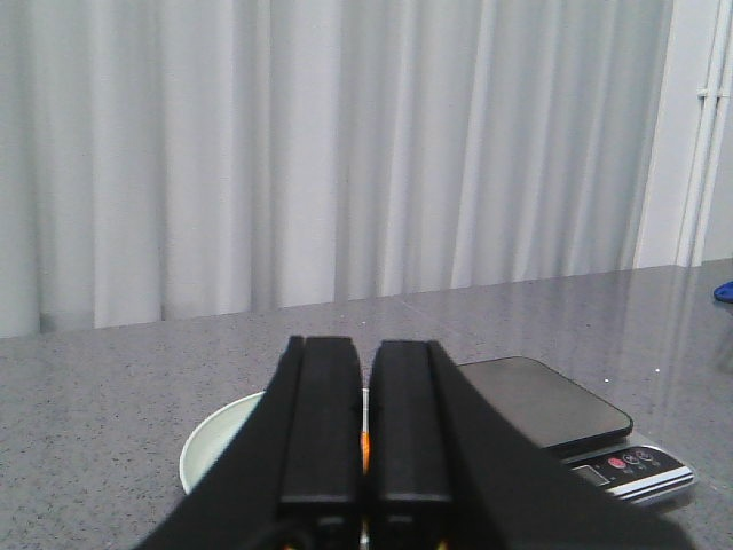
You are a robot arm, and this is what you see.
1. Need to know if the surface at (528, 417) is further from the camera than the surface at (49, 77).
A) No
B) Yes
A
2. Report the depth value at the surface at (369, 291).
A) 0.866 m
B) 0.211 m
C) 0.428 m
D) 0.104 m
A
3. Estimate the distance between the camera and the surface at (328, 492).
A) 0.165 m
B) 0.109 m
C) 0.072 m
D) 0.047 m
C
